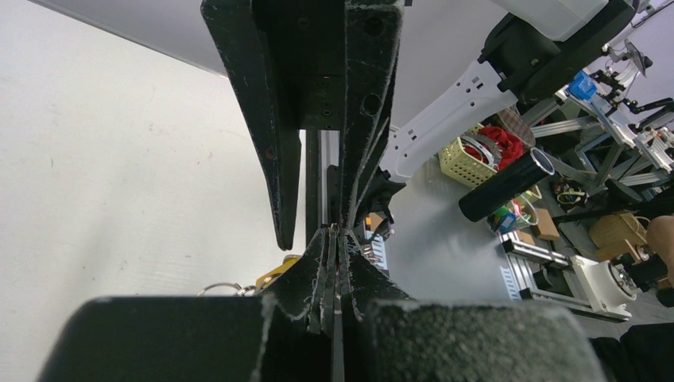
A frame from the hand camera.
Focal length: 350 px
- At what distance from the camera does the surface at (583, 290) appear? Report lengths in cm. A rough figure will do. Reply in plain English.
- Around 91 cm.
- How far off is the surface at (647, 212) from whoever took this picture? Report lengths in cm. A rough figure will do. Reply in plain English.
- 305 cm or so.
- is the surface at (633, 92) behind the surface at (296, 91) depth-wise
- Yes
